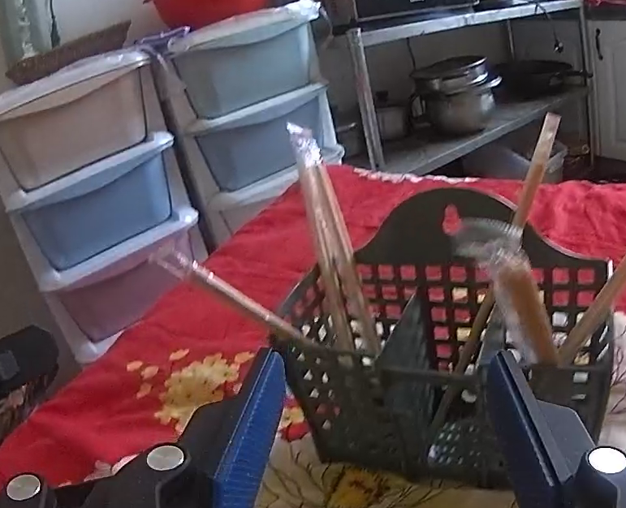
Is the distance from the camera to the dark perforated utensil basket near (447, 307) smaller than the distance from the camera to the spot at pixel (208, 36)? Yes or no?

Yes.

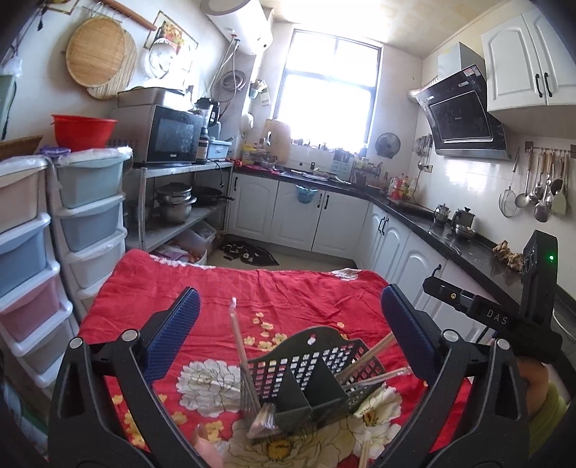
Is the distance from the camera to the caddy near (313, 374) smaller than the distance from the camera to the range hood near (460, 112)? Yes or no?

Yes.

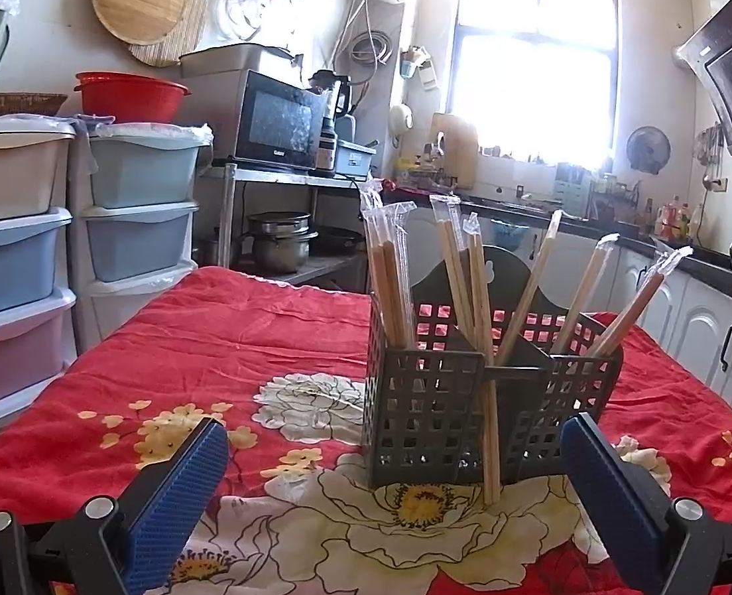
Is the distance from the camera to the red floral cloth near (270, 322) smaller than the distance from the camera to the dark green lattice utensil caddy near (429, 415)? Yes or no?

No.

